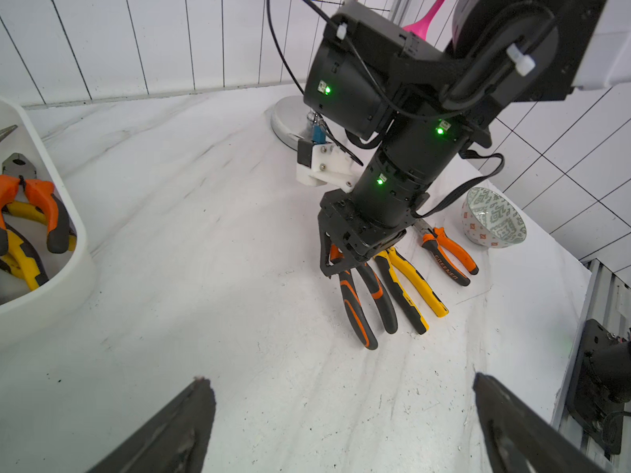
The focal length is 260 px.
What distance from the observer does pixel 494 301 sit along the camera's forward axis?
0.399 metres

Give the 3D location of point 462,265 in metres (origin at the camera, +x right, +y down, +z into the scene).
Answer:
(0.243, 0.045, 0.418)

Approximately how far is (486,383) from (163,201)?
0.367 metres

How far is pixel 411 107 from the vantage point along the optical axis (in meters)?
0.189

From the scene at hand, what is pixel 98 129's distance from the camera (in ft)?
1.243

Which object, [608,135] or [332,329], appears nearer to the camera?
[332,329]

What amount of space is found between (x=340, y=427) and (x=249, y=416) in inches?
3.47

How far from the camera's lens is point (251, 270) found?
0.324 m

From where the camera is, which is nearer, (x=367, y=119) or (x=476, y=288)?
(x=367, y=119)

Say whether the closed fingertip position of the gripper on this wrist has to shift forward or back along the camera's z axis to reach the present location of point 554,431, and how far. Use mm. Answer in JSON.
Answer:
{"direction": "back", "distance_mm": 32}

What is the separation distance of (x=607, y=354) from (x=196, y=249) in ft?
1.891

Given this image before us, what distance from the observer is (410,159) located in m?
0.203

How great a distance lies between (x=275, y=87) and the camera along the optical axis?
0.561 meters

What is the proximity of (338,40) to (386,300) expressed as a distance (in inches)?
9.83

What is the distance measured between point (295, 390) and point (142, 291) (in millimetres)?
179

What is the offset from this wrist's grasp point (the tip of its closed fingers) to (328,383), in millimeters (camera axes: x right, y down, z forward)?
(7, 93, 182)

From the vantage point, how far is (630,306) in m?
0.490

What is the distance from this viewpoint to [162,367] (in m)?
0.251

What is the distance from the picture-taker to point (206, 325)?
0.913 ft

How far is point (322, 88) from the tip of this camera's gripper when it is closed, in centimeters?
18.1

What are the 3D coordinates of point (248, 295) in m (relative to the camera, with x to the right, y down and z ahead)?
(-0.073, 0.062, 0.306)

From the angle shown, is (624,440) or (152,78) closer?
(624,440)

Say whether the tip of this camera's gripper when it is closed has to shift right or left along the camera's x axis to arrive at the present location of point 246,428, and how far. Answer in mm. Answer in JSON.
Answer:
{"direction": "left", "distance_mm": 68}

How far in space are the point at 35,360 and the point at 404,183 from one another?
1.080ft

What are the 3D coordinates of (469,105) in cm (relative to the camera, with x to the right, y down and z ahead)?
(9.6, -7.7, 15.9)

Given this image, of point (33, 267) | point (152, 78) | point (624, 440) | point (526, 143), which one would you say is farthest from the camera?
point (526, 143)

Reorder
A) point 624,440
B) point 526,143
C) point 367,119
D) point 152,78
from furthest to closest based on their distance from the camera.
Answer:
point 526,143 > point 152,78 > point 624,440 > point 367,119
